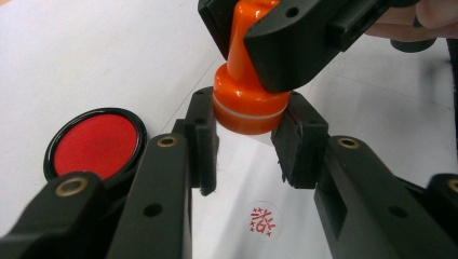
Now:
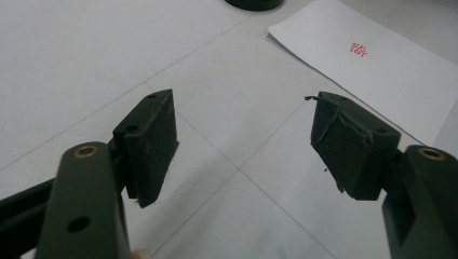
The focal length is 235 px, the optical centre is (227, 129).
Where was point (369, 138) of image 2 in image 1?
on the gripper
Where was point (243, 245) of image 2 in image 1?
out of view
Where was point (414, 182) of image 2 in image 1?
on the gripper
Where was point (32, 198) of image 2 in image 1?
on the gripper
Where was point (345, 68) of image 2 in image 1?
out of view
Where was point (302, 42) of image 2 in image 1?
hidden
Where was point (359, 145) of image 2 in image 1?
on the gripper
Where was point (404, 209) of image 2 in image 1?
on the gripper
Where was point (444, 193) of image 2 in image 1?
on the gripper
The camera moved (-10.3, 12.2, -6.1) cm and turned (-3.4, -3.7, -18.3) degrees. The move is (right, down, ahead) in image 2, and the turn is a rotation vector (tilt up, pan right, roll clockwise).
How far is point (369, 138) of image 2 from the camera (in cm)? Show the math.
Same point in image 1: it moves with the camera, so can't triangulate
Estimated depth ≈ 6.8 cm
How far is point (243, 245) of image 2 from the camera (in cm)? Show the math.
Same point in image 1: out of view, so can't triangulate
Estimated depth ≈ 11.6 cm
